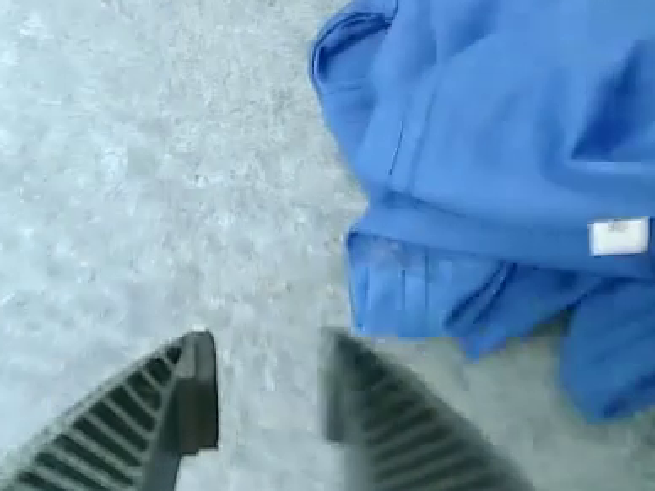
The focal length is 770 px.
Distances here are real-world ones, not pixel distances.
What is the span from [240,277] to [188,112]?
0.186ft

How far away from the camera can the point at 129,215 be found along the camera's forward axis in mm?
230

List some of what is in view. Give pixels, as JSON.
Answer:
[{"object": "blue shirt", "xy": [568, 112]}]

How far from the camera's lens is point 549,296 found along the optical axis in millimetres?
203

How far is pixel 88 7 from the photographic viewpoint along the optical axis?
0.256 meters

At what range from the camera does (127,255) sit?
0.742 ft

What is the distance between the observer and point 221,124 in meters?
0.235

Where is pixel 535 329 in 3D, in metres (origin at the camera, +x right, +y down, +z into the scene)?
(0.055, 0.022, 0.214)

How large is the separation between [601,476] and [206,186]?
0.434 feet

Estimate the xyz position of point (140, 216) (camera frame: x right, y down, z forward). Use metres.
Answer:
(-0.057, -0.009, 0.229)

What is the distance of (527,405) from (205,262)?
0.097 meters

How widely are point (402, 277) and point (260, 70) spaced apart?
0.282 feet

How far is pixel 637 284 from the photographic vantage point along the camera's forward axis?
204mm

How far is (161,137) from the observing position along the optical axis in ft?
0.777

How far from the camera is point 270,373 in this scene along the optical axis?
8.52 inches
